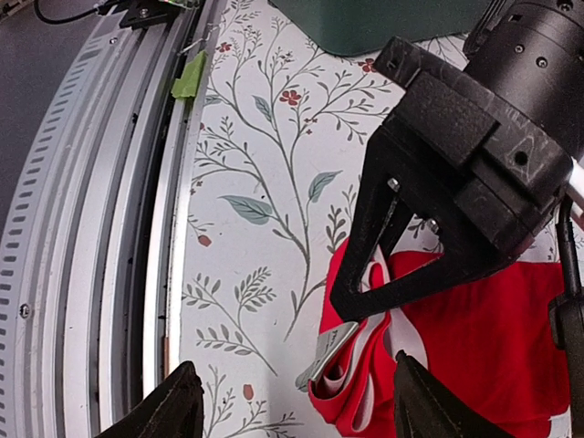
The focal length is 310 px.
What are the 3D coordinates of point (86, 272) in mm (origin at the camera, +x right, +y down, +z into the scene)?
(-132, 35, 166)

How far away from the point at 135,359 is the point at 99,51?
0.999ft

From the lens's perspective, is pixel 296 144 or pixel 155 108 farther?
pixel 155 108

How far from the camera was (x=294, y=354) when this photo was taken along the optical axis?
14.9 cm

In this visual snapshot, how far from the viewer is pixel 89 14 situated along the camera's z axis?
0.30 metres

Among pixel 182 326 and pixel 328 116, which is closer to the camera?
pixel 182 326

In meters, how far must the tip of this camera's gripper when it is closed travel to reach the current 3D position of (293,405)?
0.06

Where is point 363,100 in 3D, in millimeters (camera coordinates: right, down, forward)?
(52, -86, 217)

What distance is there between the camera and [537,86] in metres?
0.07

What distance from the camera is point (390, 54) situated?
0.08 m

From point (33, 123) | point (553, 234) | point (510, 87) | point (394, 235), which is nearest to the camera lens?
point (510, 87)

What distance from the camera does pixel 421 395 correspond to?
7.1 centimetres

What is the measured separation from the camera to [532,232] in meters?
0.06

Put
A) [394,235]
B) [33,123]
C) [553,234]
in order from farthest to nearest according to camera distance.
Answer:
[33,123] > [553,234] > [394,235]

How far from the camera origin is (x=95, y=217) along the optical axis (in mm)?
181

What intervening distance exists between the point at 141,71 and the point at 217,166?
141mm

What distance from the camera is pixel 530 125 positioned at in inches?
2.09

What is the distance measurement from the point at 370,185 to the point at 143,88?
220 millimetres

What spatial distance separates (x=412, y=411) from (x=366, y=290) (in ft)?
0.20

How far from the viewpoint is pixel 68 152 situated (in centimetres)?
20.3

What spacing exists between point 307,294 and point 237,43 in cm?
22.5

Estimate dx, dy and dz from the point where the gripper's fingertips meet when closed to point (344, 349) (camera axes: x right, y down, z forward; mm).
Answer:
(21, 5, 31)

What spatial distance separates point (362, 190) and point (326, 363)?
76 mm

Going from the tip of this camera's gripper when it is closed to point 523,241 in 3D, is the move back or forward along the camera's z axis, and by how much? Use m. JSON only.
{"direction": "back", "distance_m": 0.031}

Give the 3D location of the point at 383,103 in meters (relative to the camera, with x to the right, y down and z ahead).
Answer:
(0.067, -0.085, 0.216)

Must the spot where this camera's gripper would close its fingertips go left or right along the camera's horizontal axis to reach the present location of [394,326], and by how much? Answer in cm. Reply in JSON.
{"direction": "right", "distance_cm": 4.2}

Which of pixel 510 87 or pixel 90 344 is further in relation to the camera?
pixel 90 344
